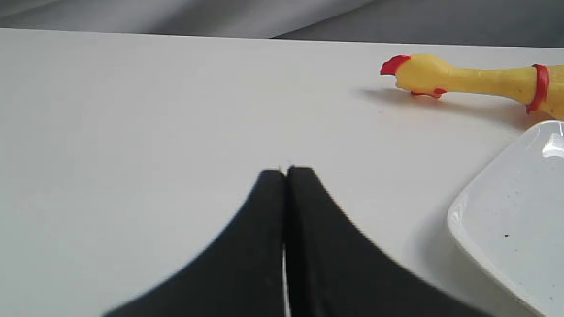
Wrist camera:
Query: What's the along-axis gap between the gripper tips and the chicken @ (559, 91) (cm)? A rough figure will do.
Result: 35 cm
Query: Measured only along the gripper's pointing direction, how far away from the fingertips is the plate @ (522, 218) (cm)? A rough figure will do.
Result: 22 cm
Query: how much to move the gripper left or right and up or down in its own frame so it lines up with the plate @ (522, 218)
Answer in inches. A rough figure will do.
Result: 7 in to the right and 6 in down
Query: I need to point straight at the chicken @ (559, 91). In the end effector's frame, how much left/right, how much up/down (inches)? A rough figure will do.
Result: 11 in to the right and 4 in down
